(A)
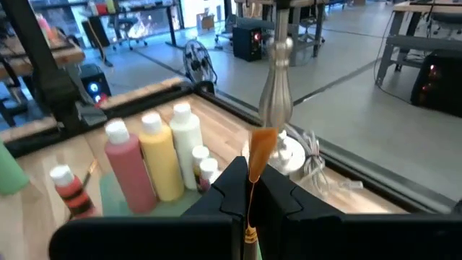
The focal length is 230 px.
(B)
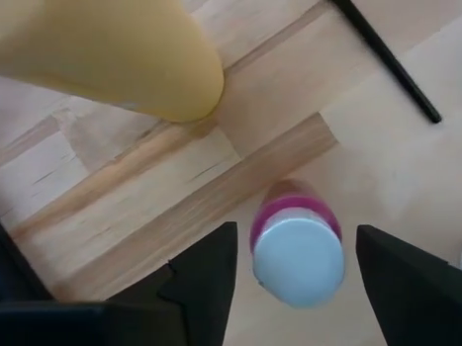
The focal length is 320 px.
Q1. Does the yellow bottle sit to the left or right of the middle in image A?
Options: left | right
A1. left

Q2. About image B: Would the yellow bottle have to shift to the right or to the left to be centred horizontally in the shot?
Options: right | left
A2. right

